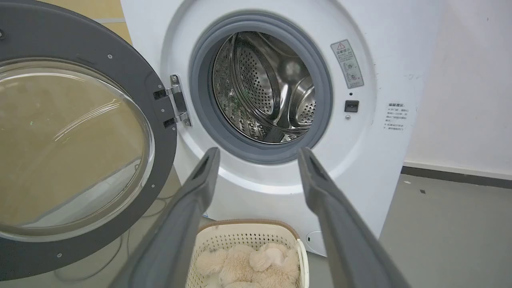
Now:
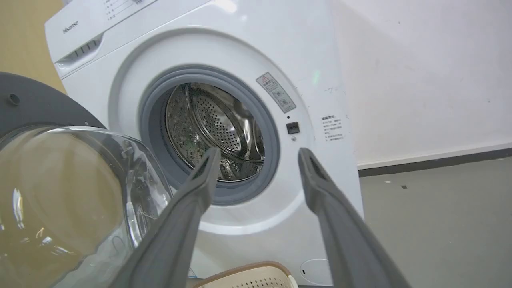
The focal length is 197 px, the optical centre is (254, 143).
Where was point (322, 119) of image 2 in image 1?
[389, 105]
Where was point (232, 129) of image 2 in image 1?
[269, 90]
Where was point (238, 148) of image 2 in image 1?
[269, 111]
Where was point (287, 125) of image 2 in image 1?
[346, 101]
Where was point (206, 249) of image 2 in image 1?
[224, 194]
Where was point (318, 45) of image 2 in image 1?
[417, 24]
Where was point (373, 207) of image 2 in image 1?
hidden
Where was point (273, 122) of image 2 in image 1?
[331, 95]
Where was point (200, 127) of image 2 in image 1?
[236, 81]
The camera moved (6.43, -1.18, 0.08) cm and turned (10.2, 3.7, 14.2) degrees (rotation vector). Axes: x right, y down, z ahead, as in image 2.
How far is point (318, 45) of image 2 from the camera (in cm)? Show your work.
Match in image 1: (417, 24)
Lens distortion: too large to triangulate
Depth ≈ 28.7 cm
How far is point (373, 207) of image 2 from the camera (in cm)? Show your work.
Match in image 1: hidden, so can't triangulate
Depth ≈ 72.4 cm
